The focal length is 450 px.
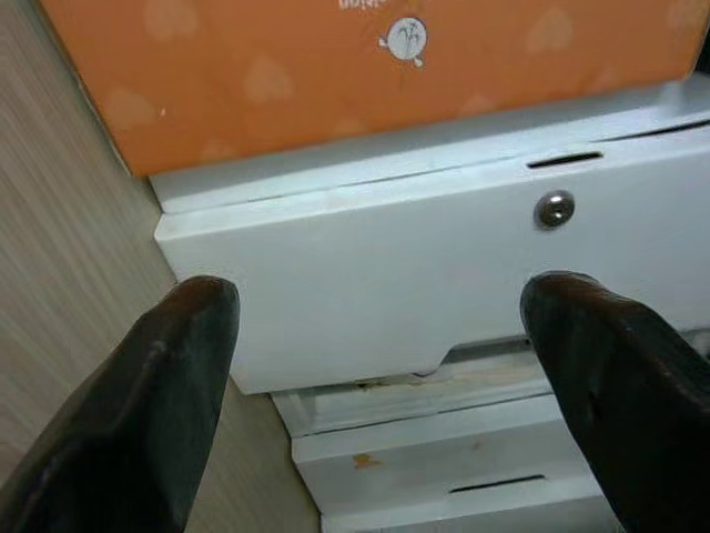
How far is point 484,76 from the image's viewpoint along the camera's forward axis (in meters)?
0.212

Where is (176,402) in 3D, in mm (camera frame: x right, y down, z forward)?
(-27, 20, 67)

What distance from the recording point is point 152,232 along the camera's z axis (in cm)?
25.4

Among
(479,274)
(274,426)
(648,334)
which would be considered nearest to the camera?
(648,334)

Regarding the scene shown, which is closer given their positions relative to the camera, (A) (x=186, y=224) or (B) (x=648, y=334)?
(B) (x=648, y=334)

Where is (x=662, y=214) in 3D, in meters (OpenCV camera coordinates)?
(0.170, -0.028, 0.252)

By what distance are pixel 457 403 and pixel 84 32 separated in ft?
1.247

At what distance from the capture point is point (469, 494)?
20.56 inches

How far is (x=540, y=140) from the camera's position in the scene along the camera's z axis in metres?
0.240

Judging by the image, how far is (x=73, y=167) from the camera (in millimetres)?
202

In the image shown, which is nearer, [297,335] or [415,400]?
[297,335]

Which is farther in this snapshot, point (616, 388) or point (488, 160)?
point (488, 160)

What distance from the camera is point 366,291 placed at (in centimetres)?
27.7

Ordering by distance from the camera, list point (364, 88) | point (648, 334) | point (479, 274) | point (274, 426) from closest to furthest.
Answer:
point (648, 334) < point (364, 88) < point (479, 274) < point (274, 426)

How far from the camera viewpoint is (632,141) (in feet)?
0.785

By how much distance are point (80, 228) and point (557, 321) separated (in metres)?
0.202

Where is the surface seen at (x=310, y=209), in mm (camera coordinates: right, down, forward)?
(-26, -30, 243)

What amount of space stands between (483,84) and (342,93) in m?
0.067

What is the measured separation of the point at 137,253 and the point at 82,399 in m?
0.201

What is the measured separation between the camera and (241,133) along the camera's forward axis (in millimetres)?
221

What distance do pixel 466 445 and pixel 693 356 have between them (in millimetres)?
422

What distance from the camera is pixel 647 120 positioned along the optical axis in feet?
0.775

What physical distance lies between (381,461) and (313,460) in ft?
0.222
